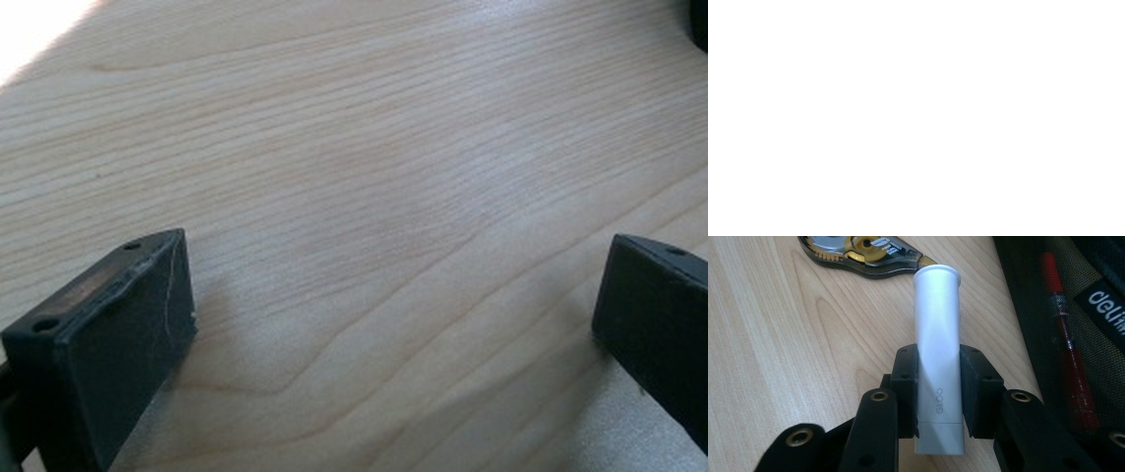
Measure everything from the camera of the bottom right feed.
How much distance lies between the tape dispenser near (x=866, y=251) and the white glue stick near (x=936, y=345), point to point? Give it in inches. Roughly is fine. Write numbers in words.

Four inches.

Between the white glue stick near (x=936, y=345) and the tape dispenser near (x=866, y=251), which is further from where the shot was taken?

The tape dispenser.

How far do you reckon the spot at (x=996, y=265) is from the spot at (x=852, y=290)? Give it in inches. Roughly is fine. Write numbers in words.

Four inches.

Who's closer to the camera, the spot at (x=891, y=401) or the spot at (x=785, y=334)?

The spot at (x=891, y=401).

The spot at (x=996, y=265) is how far from the camera? Give it in inches. Roughly is fine. Write numbers in words.

Six inches.

What's the spatial distance between the spot at (x=755, y=376) and the spot at (x=891, y=401)? Give it in inches. Roughly is fine. Write numbers in words.

Four inches.

Please estimate how far the spot at (x=936, y=390) lies from the spot at (x=889, y=311). Give it in inches. Roughly is fine. Write numbers in words.

Three inches.

Depth order question: does the spot at (x=936, y=390) come after the spot at (x=852, y=290) going away from the camera? (Y/N)

N.

